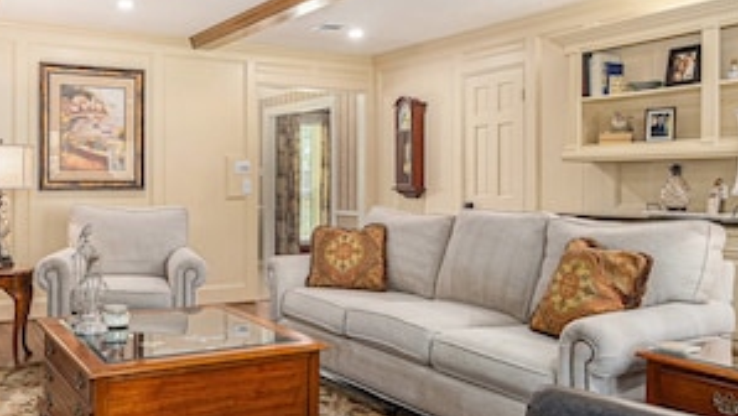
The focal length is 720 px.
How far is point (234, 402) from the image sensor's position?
2657mm

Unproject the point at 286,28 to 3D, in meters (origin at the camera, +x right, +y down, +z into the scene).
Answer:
(-0.68, -1.44, 5.69)

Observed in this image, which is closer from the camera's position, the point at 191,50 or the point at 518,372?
the point at 518,372

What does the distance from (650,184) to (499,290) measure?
6.76 feet

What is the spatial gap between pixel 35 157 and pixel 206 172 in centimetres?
144

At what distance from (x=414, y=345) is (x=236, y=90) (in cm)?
364

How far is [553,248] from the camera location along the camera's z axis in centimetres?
340

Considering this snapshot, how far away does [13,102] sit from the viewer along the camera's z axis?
5073mm

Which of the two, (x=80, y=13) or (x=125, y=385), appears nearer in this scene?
(x=125, y=385)

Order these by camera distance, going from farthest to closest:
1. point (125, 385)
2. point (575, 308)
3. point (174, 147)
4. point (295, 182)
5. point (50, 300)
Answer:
point (295, 182) > point (174, 147) > point (50, 300) > point (575, 308) > point (125, 385)

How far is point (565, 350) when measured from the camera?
106 inches

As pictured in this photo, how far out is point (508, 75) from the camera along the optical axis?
228 inches

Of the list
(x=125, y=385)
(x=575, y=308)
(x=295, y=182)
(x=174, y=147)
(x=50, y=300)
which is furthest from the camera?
(x=295, y=182)

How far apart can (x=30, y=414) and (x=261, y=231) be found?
3563mm

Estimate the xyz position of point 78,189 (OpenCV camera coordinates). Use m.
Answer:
(-2.29, -0.14, 5.40)

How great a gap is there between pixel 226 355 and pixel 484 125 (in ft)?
12.6

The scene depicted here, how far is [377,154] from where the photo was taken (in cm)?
692

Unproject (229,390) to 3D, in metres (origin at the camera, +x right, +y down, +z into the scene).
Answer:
(-0.52, 0.66, 2.65)

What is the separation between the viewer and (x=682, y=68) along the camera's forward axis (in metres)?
4.69

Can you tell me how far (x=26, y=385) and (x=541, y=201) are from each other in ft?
12.2

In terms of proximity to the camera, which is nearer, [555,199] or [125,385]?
[125,385]

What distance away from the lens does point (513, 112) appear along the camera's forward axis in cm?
576

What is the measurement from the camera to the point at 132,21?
17.0ft
